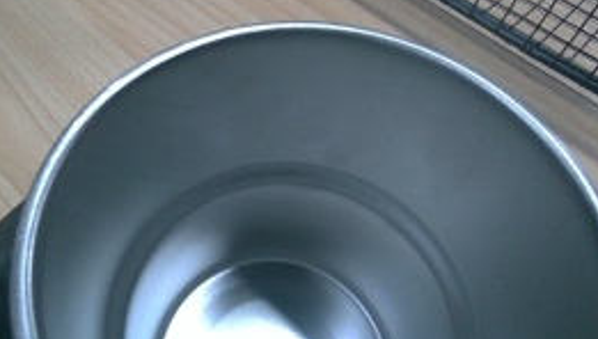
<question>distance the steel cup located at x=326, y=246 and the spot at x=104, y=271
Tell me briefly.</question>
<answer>approx 5.0 centimeters</answer>
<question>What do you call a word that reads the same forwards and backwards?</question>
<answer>A word that reads the same in both directions is called a palindrome.</answer>
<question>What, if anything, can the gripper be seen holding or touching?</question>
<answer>No gripper can be clearly made out, so it can't be seen holding or touching anything.</answer>
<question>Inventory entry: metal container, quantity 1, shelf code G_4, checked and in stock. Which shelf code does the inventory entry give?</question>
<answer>Shelf code G_4</answer>
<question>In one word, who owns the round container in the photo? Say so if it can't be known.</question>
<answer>Unknown</answer>
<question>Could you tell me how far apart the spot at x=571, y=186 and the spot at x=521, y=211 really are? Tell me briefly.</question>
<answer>Around 0.9 centimeters.</answer>
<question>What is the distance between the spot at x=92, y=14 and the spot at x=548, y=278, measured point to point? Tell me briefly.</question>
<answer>Looks like 19.8 centimeters.</answer>
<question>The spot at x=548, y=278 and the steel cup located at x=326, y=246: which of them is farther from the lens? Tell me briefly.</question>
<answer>The steel cup located at x=326, y=246.</answer>
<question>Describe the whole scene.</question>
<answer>The view looks down into a round, grey metal container with a shiny rim and a bright, reflective bottom. It is on a light wood-grain surface, and part of a black wire grid shows in the upper right corner.</answer>
